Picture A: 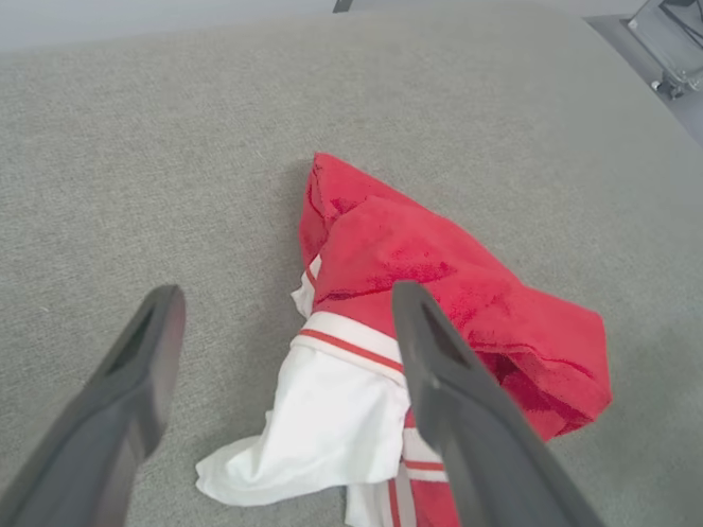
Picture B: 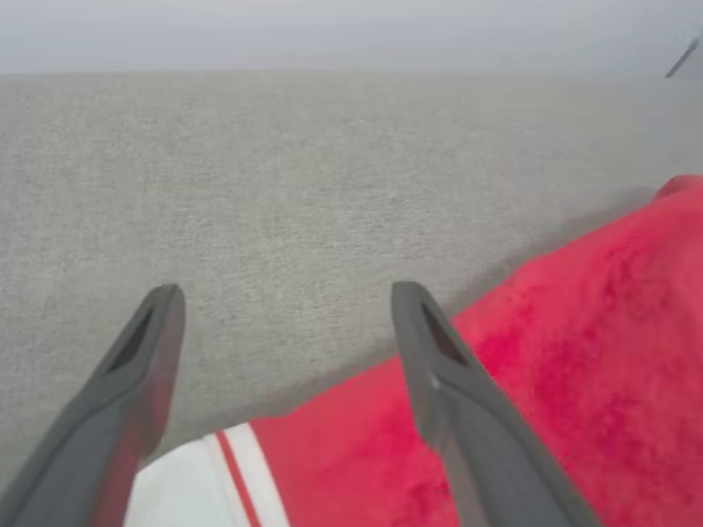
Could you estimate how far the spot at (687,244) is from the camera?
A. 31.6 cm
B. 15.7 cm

A.

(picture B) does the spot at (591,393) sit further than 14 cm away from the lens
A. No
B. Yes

B.

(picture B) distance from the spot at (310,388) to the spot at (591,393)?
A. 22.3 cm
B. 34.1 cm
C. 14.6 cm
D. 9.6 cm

C.

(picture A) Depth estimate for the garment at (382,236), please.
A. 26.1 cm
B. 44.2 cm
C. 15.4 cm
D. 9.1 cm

A.

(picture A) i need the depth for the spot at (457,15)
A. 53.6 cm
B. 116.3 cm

A.

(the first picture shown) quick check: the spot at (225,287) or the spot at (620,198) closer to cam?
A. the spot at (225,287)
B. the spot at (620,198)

A.

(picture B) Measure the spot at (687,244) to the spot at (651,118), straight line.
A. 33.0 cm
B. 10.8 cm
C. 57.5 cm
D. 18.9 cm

D.

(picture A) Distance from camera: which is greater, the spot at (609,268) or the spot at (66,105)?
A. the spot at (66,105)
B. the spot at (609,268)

B.

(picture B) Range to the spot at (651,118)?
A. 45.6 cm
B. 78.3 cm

A.

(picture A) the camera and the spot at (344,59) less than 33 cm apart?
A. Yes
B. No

B.

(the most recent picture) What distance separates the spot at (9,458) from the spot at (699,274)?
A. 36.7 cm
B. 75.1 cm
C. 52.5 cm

A.

